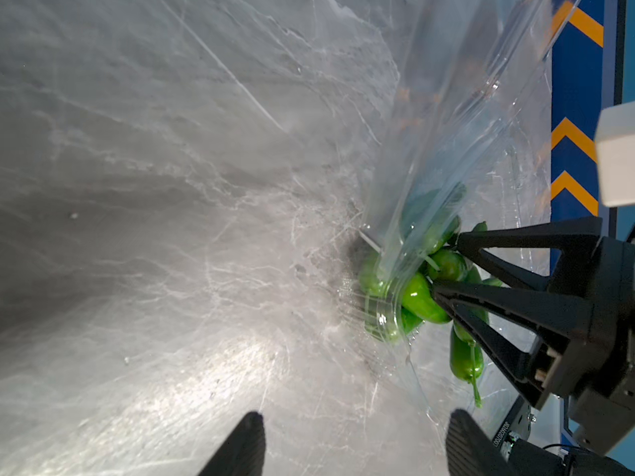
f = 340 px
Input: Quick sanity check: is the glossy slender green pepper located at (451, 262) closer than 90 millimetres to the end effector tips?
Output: no
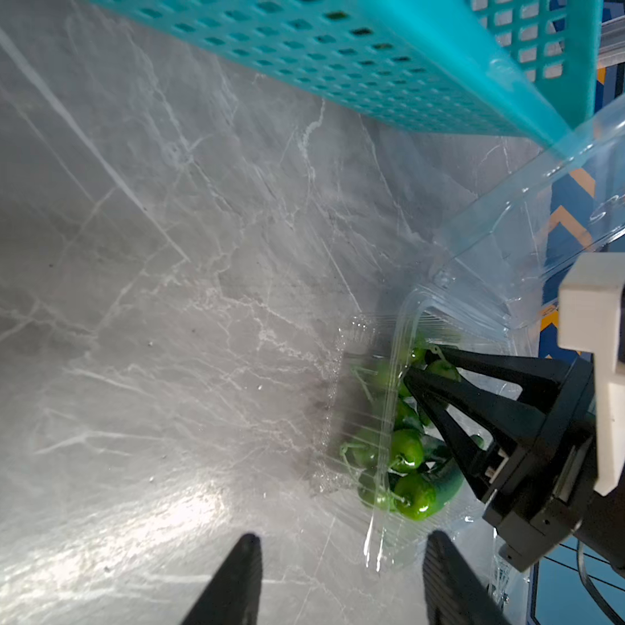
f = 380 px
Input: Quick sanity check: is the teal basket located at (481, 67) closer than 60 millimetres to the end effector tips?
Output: no
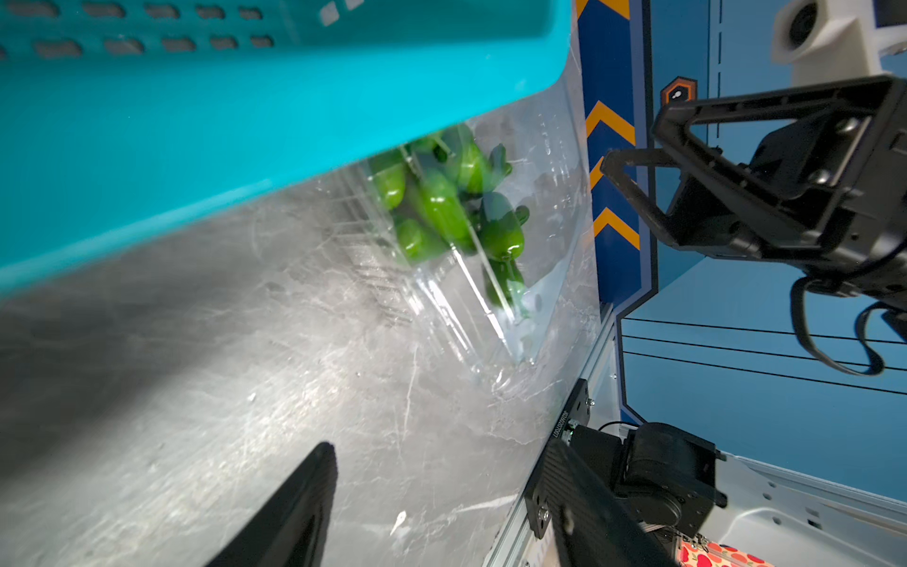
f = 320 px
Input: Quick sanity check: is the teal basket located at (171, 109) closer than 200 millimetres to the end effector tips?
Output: yes
